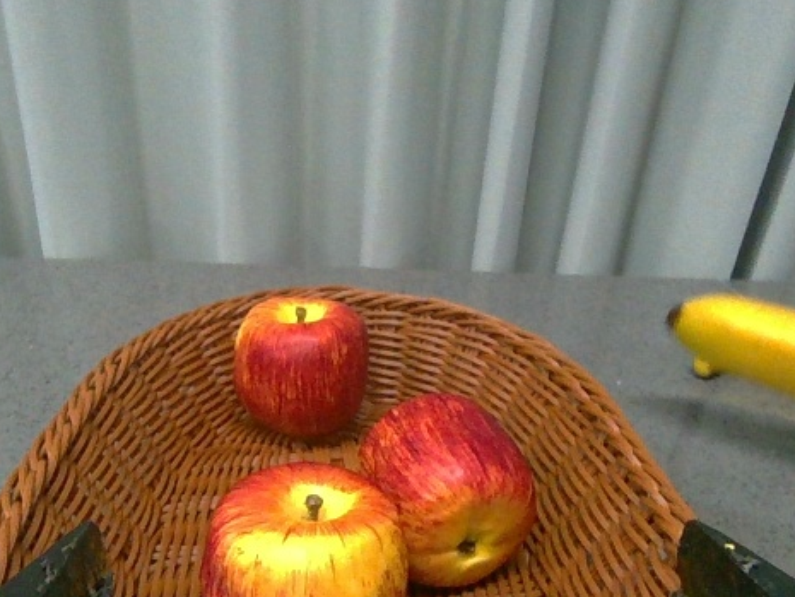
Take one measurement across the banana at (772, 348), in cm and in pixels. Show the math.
Actual span: about 4.2 cm
Endpoints: (762, 384), (785, 307)
Apparent span = sqrt((785 - 762)^2 + (384 - 307)^2) = 80 px
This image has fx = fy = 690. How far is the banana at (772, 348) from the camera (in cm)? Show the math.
Distance from the camera = focal length * actual span / apparent span = 690 * 4.2 / 80 = 36.2 cm
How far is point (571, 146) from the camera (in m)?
0.596
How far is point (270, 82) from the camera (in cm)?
57.3
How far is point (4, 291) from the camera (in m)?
0.572
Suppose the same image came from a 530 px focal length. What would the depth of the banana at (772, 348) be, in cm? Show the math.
Distance from the camera = focal length * actual span / apparent span = 530 * 4.2 / 80 = 27.8 cm
